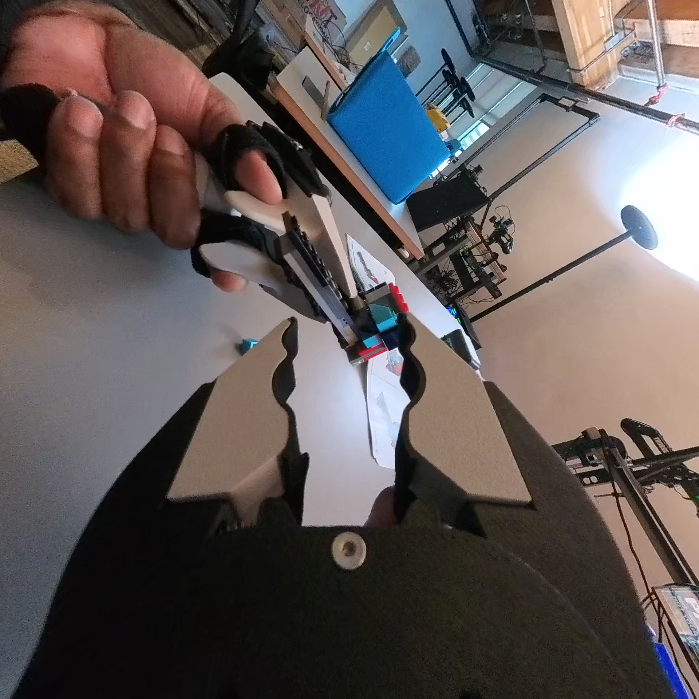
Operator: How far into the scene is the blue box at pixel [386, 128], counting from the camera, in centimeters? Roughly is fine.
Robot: 103 cm
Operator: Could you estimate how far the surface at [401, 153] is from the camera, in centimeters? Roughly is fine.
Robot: 108 cm
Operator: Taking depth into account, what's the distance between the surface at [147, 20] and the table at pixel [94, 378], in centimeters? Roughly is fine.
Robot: 314 cm
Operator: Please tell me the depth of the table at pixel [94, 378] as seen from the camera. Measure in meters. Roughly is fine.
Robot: 0.14 m
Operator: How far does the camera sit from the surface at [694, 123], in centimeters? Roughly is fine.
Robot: 251 cm
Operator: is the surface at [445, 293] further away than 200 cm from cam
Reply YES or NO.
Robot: YES
